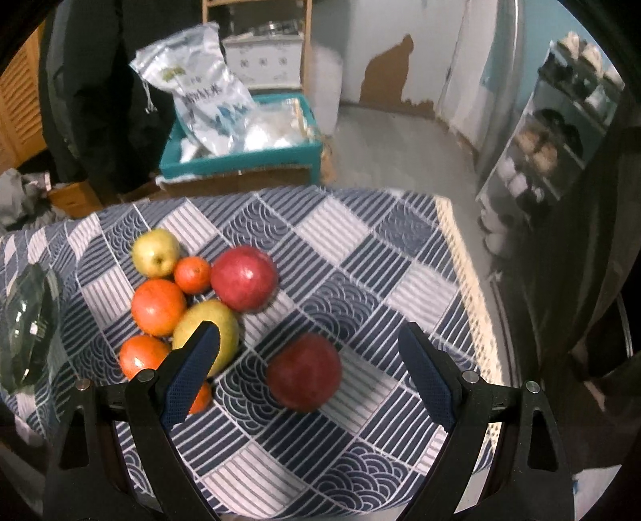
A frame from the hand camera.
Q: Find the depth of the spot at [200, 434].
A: 18.8 centimeters
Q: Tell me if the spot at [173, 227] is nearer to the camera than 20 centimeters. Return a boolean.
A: false
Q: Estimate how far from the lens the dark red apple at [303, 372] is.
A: 18.6 centimeters
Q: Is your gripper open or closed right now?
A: Your gripper is open, with a wide gap between its two fingers.
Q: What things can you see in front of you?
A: I can see several red, orange and yellow-green fruits, a blue and white patterned cloth, a dark green glossy object, a teal bin with plastic bags, and a rack of shoes.
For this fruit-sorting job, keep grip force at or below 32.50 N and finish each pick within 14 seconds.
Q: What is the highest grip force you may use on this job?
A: The highest grip force allowed is 32.50 N.
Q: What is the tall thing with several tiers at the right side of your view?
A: It is a shoe rack with shoes on its shelves.
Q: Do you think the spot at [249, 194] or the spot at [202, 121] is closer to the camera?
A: the spot at [249, 194]
